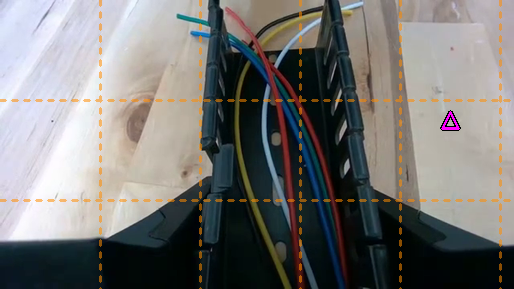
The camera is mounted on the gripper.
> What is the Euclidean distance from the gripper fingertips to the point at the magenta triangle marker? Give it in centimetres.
8.6 cm.
